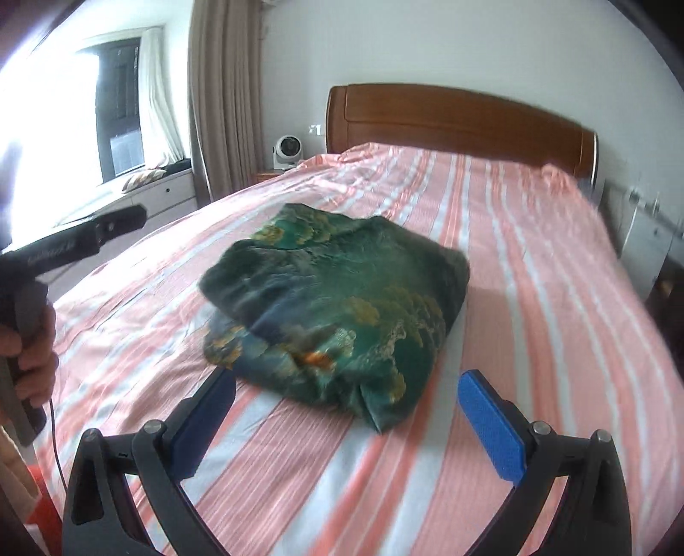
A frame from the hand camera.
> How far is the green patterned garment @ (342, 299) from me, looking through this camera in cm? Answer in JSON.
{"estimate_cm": 25.8}
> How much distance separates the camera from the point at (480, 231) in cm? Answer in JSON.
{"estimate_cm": 71.4}
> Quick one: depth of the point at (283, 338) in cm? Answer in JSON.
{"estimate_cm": 25.7}
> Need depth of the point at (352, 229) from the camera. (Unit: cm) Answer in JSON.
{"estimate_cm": 34.3}
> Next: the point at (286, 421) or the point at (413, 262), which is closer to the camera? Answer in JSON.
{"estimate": "point at (286, 421)"}
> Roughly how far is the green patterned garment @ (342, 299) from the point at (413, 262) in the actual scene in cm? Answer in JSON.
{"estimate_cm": 10.7}
